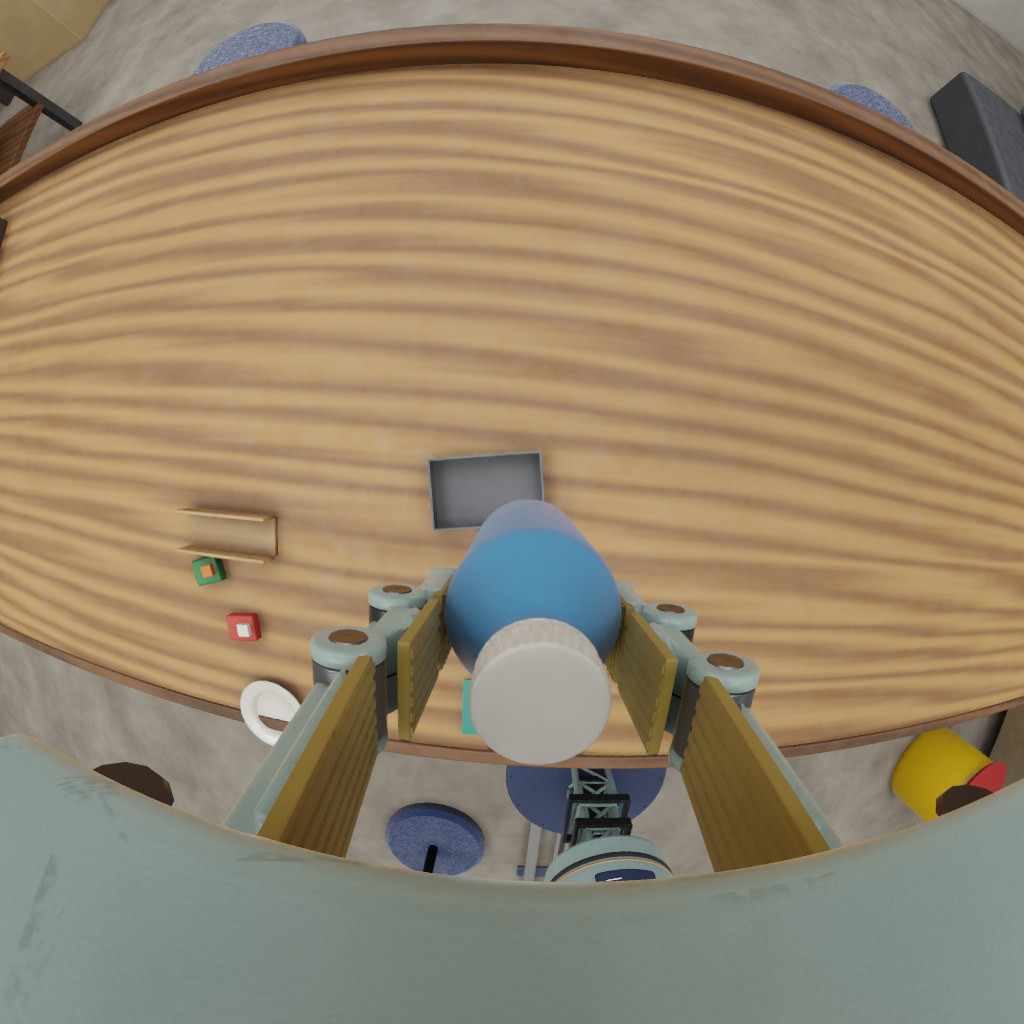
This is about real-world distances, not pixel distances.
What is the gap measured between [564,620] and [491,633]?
22 mm

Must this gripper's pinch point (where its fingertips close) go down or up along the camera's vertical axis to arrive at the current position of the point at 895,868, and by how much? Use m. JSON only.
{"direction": "up", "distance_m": 0.020}

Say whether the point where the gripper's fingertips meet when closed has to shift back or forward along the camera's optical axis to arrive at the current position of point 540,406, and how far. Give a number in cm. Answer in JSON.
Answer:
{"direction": "forward", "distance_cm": 40.8}

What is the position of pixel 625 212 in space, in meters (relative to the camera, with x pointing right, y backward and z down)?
(0.156, -0.570, -0.412)

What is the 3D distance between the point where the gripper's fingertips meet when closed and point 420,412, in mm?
464

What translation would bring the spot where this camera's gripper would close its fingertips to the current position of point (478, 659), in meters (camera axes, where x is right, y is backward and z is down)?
(-0.016, 0.075, -0.009)

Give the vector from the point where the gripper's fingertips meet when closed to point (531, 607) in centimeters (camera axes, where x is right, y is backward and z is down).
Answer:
(-0.2, 5.6, -1.9)

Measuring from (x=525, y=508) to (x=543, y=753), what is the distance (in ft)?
0.481

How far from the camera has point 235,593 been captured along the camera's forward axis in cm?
63.9

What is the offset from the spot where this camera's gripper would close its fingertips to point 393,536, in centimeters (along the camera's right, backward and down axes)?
(-16.3, -42.9, -1.5)

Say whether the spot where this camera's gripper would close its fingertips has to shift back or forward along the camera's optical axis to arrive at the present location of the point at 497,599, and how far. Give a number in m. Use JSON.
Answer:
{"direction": "back", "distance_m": 0.048}

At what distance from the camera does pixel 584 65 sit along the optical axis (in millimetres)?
530

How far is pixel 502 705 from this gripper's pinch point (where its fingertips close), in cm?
8.8

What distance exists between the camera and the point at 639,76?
539 millimetres

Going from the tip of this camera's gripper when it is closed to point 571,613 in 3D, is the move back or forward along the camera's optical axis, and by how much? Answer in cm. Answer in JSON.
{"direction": "back", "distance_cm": 5.4}

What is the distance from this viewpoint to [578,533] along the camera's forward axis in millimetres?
198

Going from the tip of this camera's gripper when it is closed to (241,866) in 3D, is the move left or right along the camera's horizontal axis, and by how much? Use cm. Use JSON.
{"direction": "left", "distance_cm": 2.5}

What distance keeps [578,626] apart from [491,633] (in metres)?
0.026

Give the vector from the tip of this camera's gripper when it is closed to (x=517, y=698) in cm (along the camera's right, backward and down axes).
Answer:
(-0.6, 8.8, -0.4)

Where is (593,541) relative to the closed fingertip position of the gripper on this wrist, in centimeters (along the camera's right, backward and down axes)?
(9.7, -42.4, -0.9)
